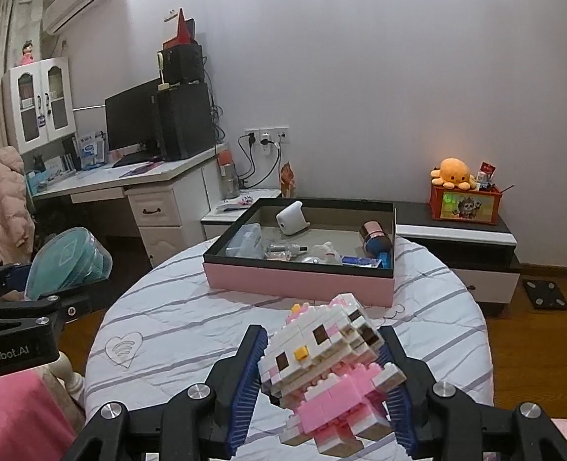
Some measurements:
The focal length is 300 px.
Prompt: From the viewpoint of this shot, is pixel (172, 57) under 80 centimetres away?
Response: no

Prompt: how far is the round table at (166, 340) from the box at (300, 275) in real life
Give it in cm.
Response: 20.3 centimetres

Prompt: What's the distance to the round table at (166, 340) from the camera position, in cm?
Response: 36.9 centimetres

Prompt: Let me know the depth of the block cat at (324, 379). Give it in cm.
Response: 8.1 centimetres

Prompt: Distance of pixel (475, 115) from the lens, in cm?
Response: 118.2 centimetres

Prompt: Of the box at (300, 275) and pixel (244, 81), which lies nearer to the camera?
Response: the box at (300, 275)

